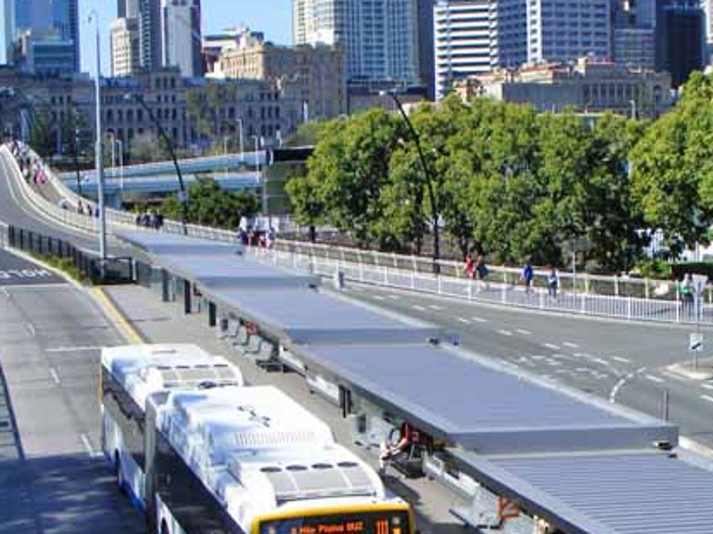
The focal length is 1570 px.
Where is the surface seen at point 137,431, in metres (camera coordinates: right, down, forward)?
(-3.72, 2.78, 26.55)

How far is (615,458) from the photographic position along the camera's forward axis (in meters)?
21.7

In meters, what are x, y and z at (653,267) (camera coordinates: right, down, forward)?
(12.30, 0.01, 65.32)

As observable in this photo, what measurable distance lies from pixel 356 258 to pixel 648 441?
51270 millimetres

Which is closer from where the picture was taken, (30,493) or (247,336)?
(30,493)

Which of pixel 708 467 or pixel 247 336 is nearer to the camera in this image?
pixel 708 467

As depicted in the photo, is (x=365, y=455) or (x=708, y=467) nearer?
(x=708, y=467)

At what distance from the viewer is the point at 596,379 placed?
41.6m

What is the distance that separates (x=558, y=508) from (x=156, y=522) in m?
8.60

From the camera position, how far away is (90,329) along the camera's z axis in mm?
51636

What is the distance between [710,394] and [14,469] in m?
17.9

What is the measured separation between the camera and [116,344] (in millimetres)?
47580

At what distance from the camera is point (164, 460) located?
77.4 ft

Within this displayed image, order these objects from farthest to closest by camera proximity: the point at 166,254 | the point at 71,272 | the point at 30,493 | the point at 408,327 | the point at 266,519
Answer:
the point at 71,272 > the point at 166,254 > the point at 408,327 > the point at 30,493 > the point at 266,519

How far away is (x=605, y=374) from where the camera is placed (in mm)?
42582

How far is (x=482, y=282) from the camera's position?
61.4 metres

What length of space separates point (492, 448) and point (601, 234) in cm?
4279

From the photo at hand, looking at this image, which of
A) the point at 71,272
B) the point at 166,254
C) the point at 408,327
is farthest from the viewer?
the point at 71,272

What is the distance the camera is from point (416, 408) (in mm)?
24239

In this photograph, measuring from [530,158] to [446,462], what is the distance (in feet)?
137

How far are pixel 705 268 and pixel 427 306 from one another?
15.3m

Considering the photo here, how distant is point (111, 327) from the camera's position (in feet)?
170

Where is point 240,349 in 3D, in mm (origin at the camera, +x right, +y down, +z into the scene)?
(-3318, 2377, 45004)
